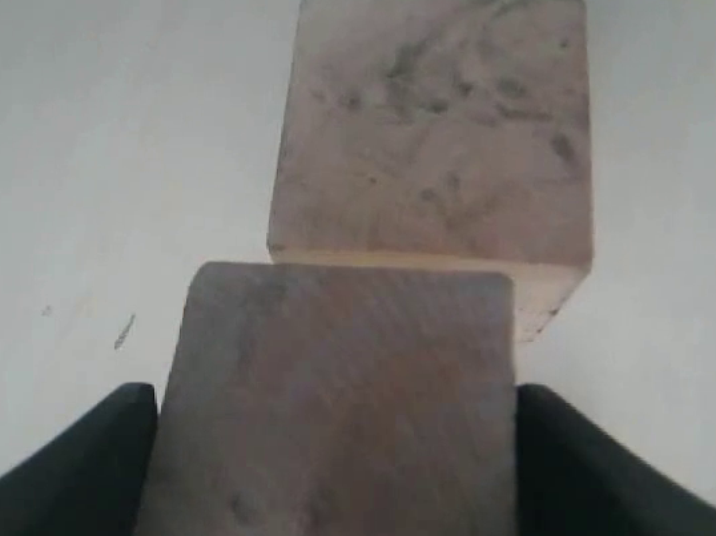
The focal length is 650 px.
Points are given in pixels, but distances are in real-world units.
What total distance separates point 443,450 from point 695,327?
0.16 meters

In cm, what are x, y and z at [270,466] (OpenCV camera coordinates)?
(-1.4, 3.2, 10.5)

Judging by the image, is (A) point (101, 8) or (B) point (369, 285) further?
(A) point (101, 8)

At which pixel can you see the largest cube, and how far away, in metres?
(431, 141), 0.160 metres

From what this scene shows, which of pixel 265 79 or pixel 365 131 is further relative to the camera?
pixel 265 79

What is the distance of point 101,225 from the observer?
0.841 ft

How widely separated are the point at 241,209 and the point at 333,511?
0.17 metres

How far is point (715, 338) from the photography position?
22.4 cm

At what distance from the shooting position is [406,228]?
0.505ft

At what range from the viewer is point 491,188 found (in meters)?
0.15

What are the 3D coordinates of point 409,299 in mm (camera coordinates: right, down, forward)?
(9, 5, 110)

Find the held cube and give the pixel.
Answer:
[333,422]

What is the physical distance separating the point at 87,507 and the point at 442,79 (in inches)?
4.94

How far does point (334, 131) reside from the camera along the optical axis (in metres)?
0.16

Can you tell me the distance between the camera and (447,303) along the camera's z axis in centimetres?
10.9

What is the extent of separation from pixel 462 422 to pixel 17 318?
20.4 cm

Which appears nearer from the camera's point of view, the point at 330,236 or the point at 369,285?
the point at 369,285

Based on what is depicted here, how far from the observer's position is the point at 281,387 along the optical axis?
10.9cm

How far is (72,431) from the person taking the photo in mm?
96
